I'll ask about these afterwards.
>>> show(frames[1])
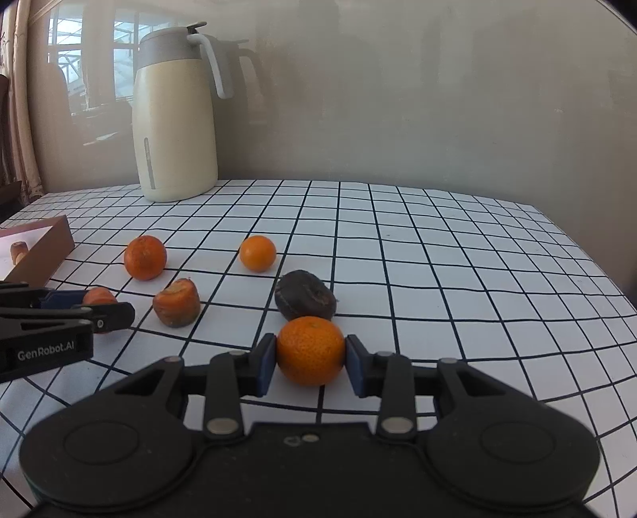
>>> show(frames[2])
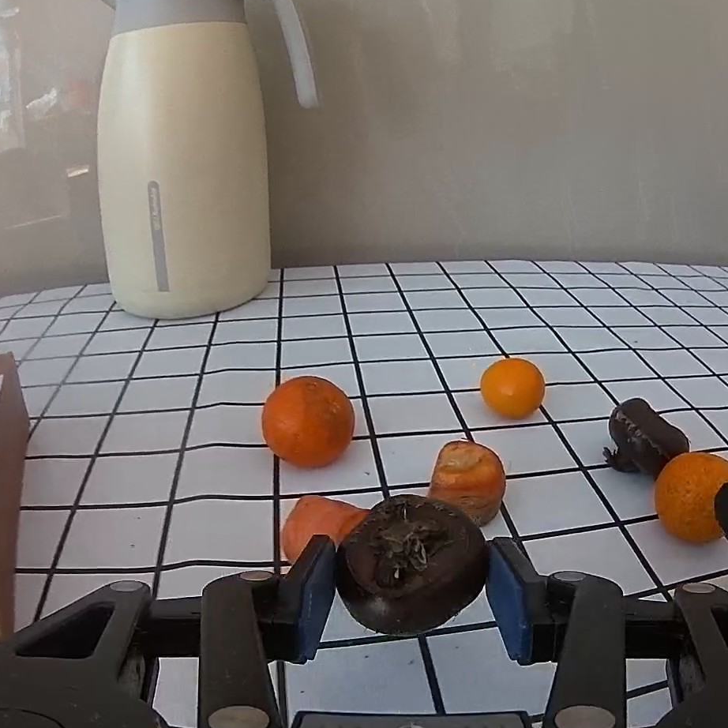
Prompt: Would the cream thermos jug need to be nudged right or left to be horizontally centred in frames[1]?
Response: right

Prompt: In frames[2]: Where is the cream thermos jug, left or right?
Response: left

